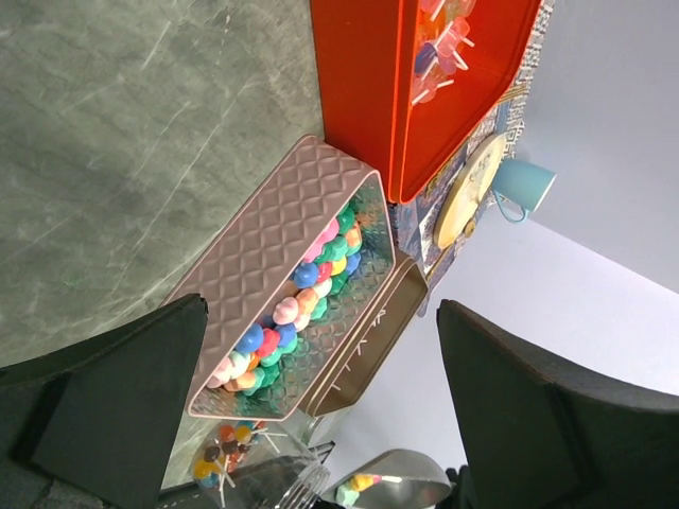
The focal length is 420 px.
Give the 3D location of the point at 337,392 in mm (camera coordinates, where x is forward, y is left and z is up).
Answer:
(534, 0, -175)

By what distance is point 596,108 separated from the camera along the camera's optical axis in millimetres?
665

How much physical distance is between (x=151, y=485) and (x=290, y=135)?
190mm

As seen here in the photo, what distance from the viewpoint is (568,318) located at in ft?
3.036

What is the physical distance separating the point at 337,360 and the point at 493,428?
0.297 metres

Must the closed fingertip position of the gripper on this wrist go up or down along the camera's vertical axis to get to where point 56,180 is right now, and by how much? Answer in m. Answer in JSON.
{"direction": "up", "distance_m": 0.045}

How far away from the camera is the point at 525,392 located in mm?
80

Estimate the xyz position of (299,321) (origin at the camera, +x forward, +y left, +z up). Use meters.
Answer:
(0.354, 0.033, -0.055)

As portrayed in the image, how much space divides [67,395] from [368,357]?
505mm

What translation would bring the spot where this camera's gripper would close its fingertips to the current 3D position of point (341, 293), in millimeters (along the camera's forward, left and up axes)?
(241, -9, -16)

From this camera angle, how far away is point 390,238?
33.4cm

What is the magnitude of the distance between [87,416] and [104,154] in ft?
0.368

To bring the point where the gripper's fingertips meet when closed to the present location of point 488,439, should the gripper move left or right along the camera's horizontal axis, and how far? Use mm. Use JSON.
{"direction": "right", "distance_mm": 42}

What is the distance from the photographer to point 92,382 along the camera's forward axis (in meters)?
0.081

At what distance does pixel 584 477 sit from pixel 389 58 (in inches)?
7.22

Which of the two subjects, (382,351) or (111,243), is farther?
(382,351)

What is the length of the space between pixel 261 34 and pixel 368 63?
5.3 centimetres

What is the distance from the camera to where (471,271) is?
1.011m

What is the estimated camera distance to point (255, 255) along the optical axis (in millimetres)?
226

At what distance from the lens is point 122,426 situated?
0.305 ft

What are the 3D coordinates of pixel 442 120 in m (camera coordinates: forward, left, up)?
(0.335, -0.085, 0.111)

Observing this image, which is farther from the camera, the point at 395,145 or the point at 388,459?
the point at 388,459

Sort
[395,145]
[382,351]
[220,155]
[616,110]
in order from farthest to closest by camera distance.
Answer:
[616,110], [382,351], [395,145], [220,155]

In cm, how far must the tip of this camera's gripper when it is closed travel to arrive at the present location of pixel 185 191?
9.8

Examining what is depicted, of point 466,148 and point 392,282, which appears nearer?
point 392,282

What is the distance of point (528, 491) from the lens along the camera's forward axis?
79 mm

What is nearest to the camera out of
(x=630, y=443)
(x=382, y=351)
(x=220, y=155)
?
(x=630, y=443)
